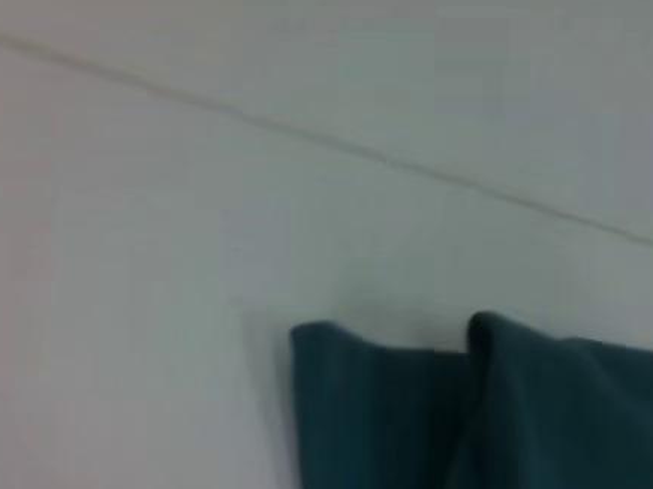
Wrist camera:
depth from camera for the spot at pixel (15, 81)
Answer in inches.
approximately 11.1 in

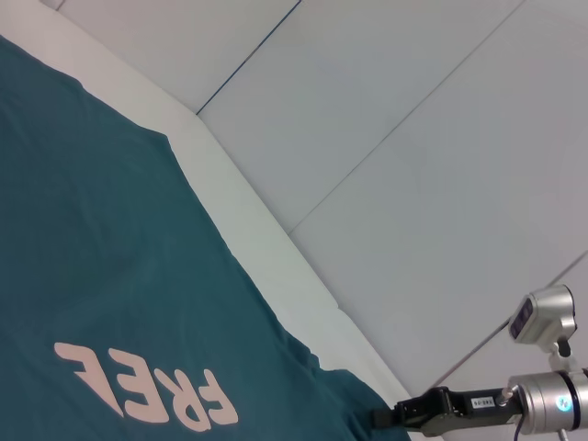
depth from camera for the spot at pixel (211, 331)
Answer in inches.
approximately 19.5 in

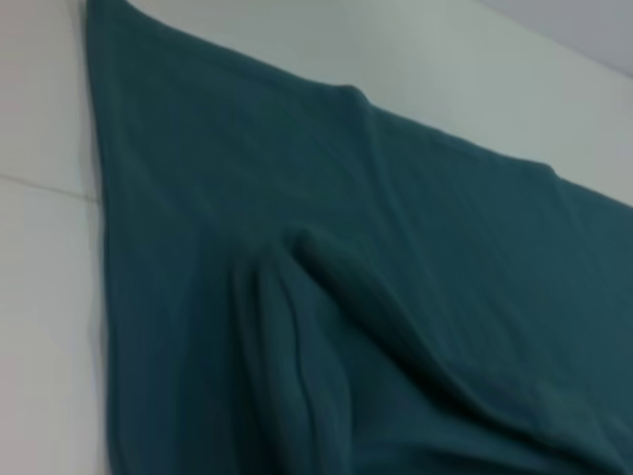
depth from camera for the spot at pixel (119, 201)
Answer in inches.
approximately 13.1 in

